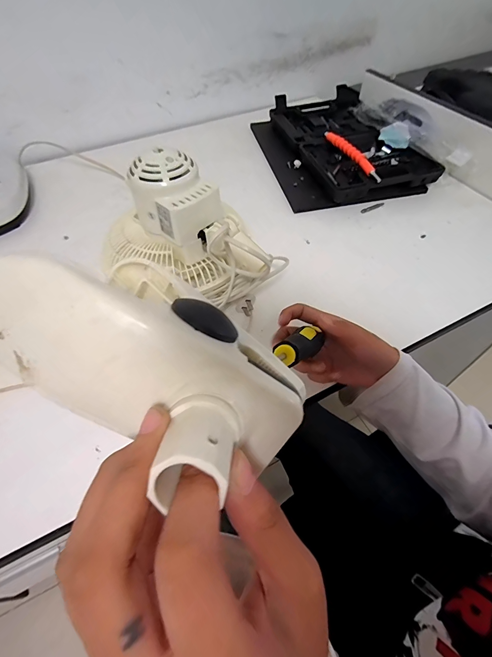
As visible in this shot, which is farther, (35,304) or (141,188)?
(141,188)

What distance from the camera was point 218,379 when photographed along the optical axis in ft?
0.41

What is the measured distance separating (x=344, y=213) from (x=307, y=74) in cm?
50.0

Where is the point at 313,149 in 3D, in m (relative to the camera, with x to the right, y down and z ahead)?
(0.125, -0.332, 0.595)

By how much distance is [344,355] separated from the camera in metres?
0.34

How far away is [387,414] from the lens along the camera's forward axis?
361mm

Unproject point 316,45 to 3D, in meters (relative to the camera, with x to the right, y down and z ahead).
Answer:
(0.167, -0.671, 0.762)

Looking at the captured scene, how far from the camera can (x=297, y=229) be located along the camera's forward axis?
51.4cm

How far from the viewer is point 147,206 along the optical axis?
1.249ft

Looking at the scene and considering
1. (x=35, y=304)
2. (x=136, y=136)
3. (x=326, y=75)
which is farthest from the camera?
(x=326, y=75)

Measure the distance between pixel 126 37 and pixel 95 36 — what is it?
5.5cm

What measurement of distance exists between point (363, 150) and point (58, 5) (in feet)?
1.92

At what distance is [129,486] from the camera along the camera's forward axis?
0.10 meters

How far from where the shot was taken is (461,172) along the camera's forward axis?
0.56m

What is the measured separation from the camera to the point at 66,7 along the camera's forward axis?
54.2 cm

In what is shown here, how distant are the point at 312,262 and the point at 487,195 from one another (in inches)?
13.81

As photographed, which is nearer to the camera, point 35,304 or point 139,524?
point 139,524

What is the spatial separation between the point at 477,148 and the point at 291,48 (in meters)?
0.49

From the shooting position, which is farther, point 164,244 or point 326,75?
point 326,75

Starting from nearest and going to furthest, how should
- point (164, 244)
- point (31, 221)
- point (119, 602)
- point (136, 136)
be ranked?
point (119, 602)
point (164, 244)
point (31, 221)
point (136, 136)

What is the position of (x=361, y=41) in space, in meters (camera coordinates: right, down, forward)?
(0.276, -0.685, 0.766)

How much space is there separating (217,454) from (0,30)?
2.598ft

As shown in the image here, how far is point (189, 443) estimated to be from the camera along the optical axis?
0.10m
